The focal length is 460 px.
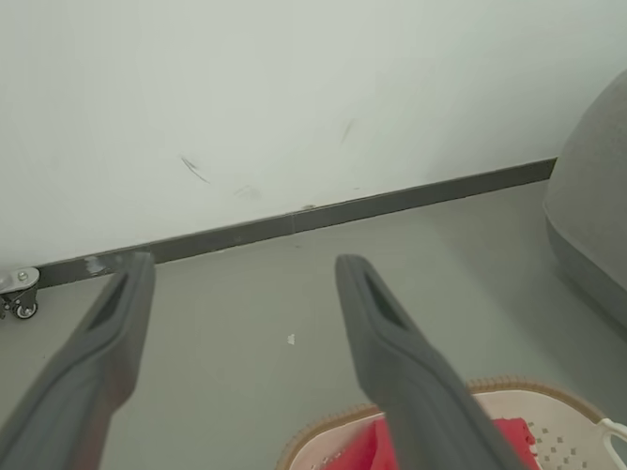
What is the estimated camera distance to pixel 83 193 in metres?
0.663

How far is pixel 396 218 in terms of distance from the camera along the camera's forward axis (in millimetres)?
870

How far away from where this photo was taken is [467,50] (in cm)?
72.9

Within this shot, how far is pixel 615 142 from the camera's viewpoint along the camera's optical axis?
549 mm

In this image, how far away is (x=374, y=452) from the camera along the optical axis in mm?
372

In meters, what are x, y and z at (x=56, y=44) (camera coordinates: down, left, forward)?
(-0.243, 0.326, 0.533)

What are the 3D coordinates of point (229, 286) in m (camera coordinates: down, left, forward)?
(0.084, 0.136, 0.738)

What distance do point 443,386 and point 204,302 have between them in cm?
66.9

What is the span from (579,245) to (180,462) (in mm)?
559

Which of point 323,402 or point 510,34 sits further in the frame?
point 510,34

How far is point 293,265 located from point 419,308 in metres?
0.208

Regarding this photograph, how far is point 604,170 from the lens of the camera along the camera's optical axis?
0.564 metres

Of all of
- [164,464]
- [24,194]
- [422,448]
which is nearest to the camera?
[422,448]

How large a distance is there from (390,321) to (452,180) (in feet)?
2.766

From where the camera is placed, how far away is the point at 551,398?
0.427 metres

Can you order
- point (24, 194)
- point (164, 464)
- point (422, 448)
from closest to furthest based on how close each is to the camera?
point (422, 448)
point (164, 464)
point (24, 194)

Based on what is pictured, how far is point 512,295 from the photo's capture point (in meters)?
0.719

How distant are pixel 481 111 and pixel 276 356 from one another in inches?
21.07

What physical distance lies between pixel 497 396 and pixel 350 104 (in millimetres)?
461

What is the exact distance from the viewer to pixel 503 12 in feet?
2.326

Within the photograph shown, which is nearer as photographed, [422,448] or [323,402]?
[422,448]

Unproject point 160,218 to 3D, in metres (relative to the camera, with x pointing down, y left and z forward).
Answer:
(-0.027, 0.251, 0.734)
